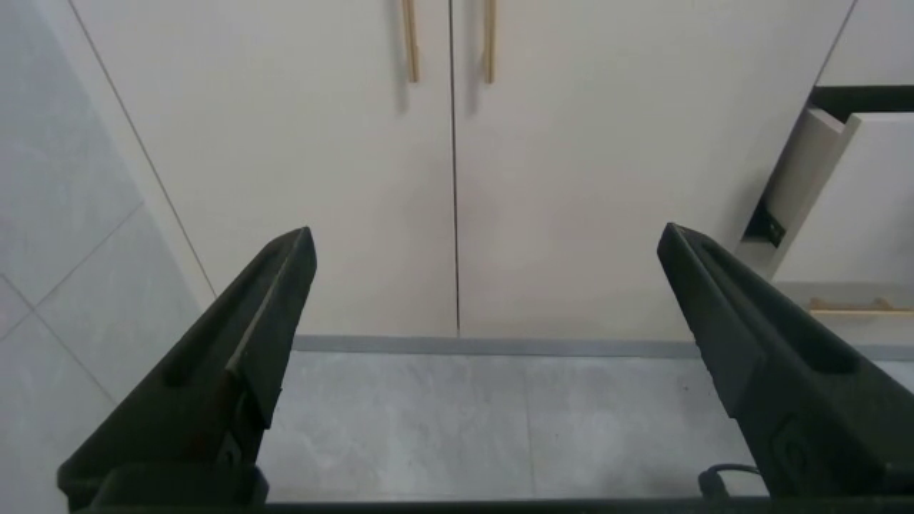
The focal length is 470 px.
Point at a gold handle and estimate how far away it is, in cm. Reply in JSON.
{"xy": [893, 311], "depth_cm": 72.3}
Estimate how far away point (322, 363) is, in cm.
89.7
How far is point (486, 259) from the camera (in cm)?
70.1
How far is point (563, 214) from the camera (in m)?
0.645
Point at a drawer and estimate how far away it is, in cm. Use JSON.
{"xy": [839, 193], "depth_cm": 50.8}
